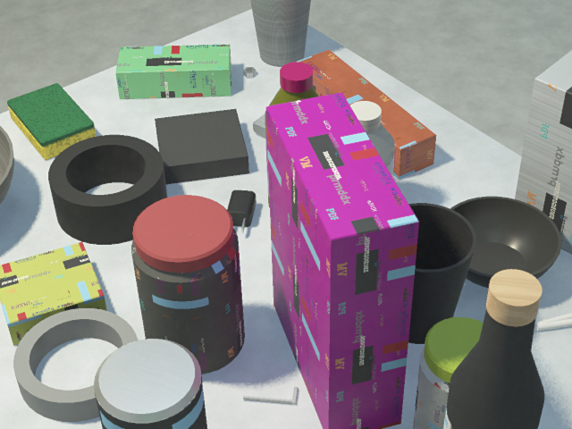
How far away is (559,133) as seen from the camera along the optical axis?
2.899 feet

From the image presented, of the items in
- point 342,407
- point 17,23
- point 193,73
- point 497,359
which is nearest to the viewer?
point 497,359

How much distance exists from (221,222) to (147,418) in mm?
172

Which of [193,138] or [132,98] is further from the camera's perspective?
[132,98]

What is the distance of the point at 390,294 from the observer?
0.703m

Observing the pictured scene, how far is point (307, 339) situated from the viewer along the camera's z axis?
0.788 m

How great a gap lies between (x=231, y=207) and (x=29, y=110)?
0.272 meters

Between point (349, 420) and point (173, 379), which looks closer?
point (173, 379)

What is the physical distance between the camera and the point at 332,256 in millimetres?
663

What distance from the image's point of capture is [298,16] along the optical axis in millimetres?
1145

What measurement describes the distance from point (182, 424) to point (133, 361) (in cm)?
5.7

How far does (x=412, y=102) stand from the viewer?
1.133 metres

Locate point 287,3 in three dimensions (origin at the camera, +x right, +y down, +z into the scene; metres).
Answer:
(0.001, -0.232, 1.126)

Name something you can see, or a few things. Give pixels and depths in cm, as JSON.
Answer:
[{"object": "hex key", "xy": [274, 400], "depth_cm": 82.2}, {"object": "jar", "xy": [190, 278], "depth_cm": 76.9}]

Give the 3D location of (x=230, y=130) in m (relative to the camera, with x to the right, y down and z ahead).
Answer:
(-0.058, -0.086, 1.060)

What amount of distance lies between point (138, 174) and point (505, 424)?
20.02 inches

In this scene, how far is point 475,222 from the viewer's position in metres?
0.955

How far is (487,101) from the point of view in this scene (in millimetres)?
2349
